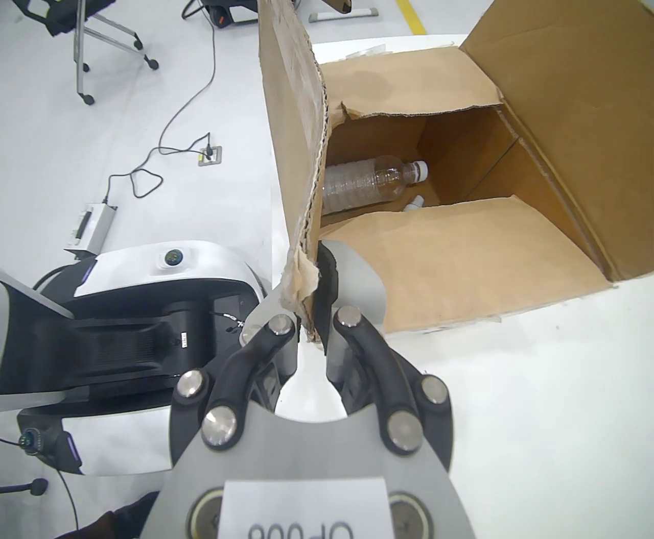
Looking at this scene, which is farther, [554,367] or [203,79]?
[203,79]

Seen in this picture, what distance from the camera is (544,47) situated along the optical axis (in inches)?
7.23

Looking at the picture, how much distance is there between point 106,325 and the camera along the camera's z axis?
2.077 ft

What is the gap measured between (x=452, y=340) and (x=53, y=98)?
253.4 cm

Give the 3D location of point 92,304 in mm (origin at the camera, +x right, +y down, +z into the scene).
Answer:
(-607, 113, 654)

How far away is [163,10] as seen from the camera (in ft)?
5.774

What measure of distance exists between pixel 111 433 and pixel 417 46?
1.133 m

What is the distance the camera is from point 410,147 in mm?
369

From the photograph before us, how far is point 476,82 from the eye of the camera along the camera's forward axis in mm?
239

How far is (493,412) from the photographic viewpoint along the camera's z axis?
279mm

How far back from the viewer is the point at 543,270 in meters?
0.175

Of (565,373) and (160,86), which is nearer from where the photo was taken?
(565,373)

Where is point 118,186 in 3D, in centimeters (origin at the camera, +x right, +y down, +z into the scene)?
(-97.4, -38.3, 119.0)

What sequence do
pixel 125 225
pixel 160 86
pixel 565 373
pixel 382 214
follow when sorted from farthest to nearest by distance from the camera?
pixel 160 86
pixel 125 225
pixel 565 373
pixel 382 214

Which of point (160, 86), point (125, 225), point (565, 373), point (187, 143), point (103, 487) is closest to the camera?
point (565, 373)

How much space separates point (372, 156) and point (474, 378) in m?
0.333

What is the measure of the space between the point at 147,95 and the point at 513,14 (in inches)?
73.95

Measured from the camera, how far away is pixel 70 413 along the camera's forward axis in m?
0.543

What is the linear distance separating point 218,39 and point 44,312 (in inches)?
76.79

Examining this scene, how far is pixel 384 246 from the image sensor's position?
0.676 feet

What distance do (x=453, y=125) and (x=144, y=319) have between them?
0.824 meters

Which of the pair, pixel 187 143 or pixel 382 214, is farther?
pixel 187 143

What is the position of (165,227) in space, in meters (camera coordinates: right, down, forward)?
(-0.676, -0.162, 1.105)
